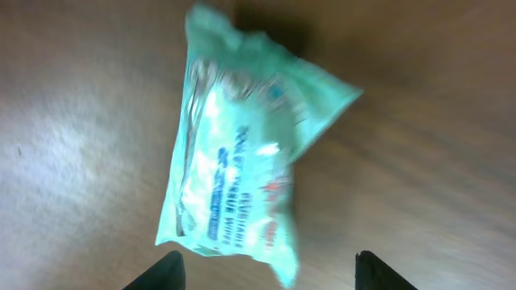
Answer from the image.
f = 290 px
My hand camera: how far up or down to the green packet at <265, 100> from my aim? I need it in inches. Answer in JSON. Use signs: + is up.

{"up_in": 1.8}

